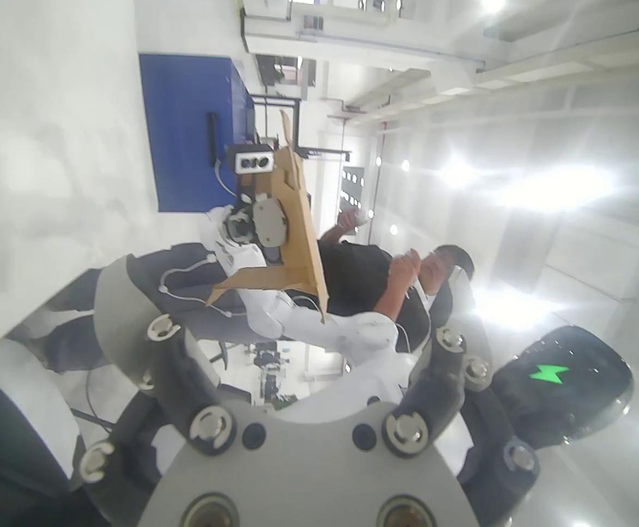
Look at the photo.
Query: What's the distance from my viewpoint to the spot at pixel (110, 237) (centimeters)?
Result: Looks like 46.5 centimeters.
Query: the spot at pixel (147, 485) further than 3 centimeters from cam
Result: yes
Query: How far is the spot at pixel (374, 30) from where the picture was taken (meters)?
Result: It's about 4.703 meters away.
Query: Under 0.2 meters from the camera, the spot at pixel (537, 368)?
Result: no
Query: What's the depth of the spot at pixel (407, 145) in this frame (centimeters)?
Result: Maybe 671.2 centimeters.
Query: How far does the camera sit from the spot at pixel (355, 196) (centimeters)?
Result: Somewhere near 698.8 centimeters.
